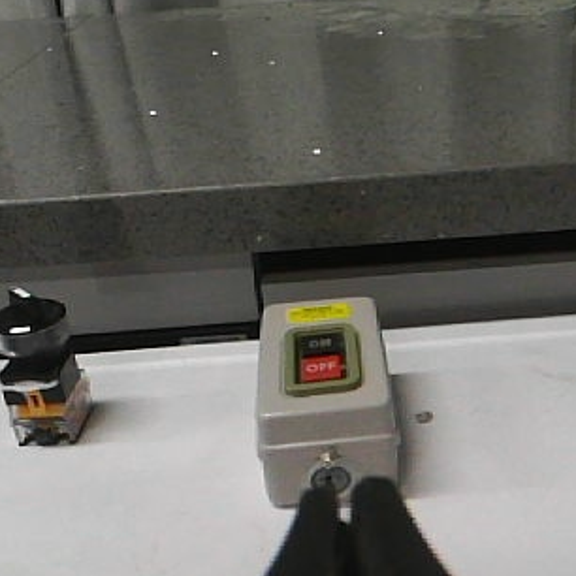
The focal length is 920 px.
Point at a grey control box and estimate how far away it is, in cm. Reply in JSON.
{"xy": [322, 411], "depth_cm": 37.4}
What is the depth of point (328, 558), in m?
0.092
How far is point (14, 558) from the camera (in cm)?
38.3
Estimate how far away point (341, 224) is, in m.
0.494
